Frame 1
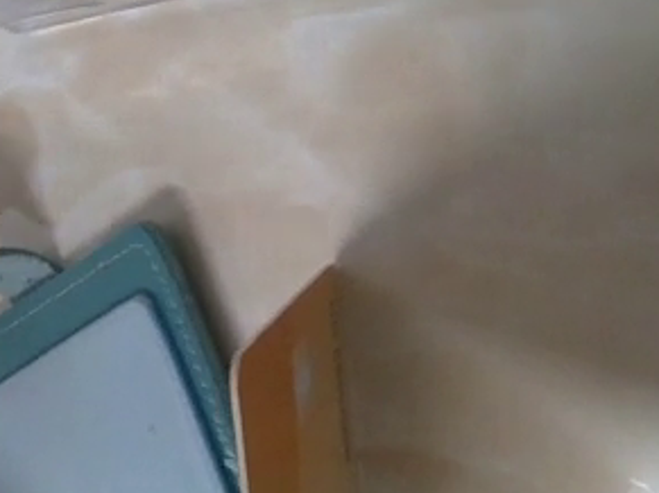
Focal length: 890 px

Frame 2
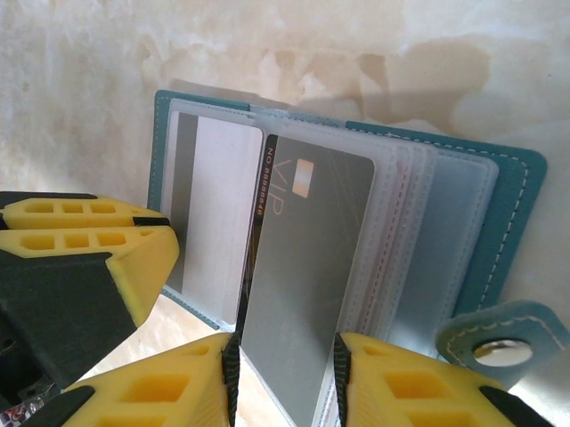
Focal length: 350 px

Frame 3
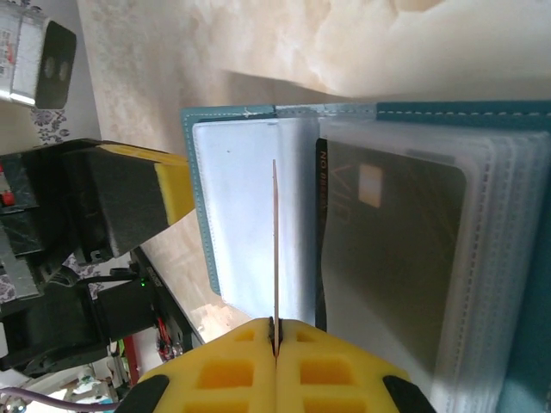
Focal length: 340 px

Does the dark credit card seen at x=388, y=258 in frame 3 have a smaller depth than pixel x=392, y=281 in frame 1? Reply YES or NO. YES
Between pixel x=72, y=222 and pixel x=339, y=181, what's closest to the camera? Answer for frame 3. Pixel x=339, y=181
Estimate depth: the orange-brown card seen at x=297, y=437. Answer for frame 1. 11.4 cm
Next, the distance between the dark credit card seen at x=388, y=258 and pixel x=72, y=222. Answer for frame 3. 16.2 cm
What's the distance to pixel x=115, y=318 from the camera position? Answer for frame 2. 13.2 cm
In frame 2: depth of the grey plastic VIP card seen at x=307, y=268 11.1 cm
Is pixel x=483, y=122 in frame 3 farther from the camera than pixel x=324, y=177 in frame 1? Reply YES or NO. NO
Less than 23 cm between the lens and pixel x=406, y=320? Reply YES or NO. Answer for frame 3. YES
